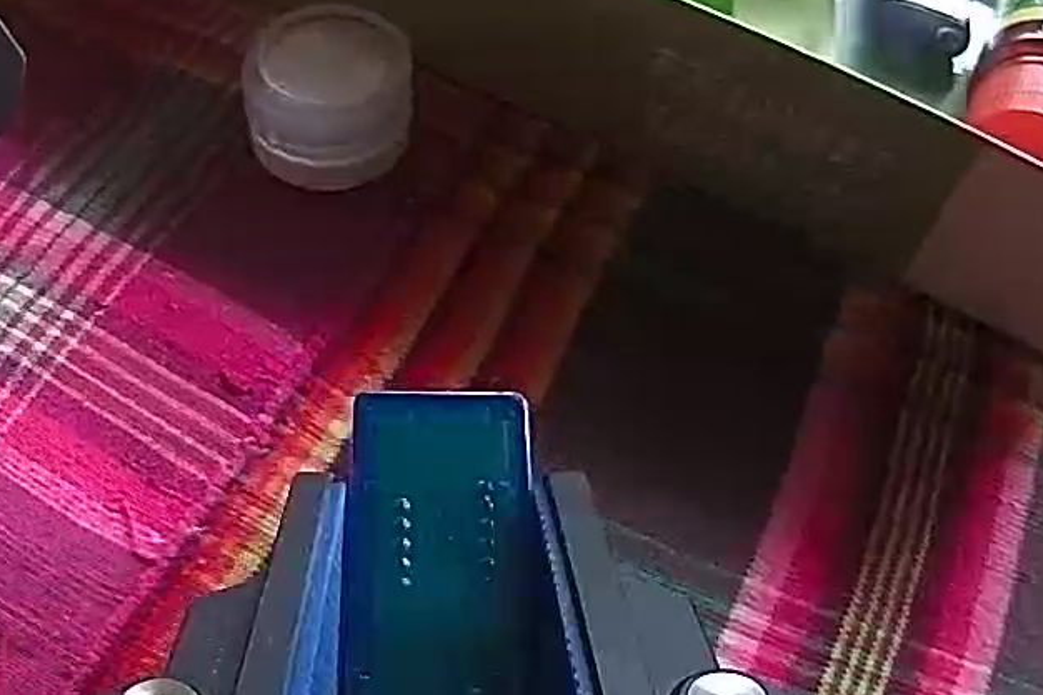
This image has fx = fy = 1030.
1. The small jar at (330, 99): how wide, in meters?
0.027 metres.
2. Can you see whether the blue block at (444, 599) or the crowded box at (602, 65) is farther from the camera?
The crowded box.
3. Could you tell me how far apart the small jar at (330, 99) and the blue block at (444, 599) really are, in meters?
0.078 metres.
